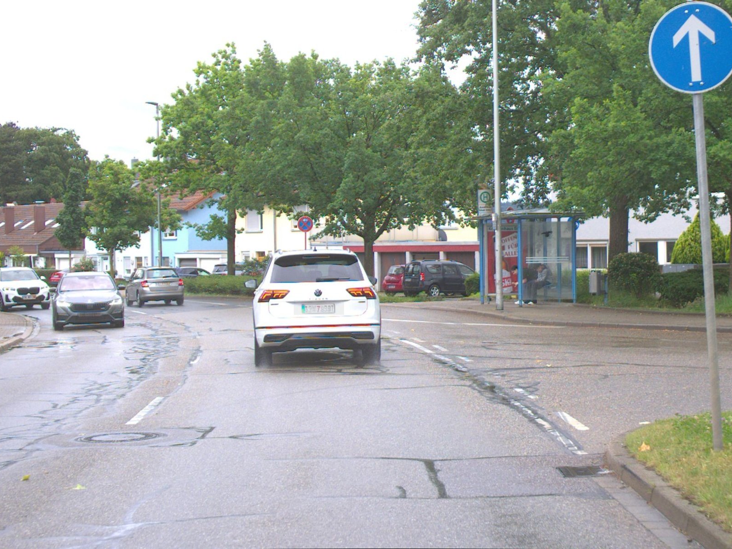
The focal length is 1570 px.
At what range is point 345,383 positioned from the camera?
19.1 metres

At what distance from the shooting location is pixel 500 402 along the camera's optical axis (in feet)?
52.3

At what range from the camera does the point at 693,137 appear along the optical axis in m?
29.8

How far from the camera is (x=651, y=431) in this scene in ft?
39.7

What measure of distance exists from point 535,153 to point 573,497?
35.4m

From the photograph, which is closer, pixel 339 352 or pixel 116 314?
pixel 339 352

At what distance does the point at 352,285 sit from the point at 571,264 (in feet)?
68.4

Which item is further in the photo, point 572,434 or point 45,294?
point 45,294

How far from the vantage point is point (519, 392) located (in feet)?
56.1

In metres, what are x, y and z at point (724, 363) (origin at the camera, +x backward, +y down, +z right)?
(-20.78, 1.18, 4.77)

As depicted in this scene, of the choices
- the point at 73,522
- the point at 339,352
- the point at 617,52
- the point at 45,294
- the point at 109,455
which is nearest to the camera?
the point at 73,522

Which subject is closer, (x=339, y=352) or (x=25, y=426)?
(x=25, y=426)

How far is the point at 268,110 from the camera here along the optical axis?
193 feet

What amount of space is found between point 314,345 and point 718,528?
13636 millimetres

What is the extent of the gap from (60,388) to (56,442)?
6.39m

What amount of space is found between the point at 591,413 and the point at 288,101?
1797 inches

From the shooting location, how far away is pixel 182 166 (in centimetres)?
6758

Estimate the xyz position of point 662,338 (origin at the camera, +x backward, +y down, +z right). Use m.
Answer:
(-27.12, 1.10, 5.13)

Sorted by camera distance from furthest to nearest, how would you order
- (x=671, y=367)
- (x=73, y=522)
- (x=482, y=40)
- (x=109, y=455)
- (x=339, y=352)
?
(x=482, y=40), (x=339, y=352), (x=671, y=367), (x=109, y=455), (x=73, y=522)

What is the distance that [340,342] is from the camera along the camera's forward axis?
21372mm

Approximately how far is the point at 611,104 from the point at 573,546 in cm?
2596

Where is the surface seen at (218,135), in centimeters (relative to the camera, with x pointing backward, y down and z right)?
(-6424, -564, -603)

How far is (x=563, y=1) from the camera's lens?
39.2 m
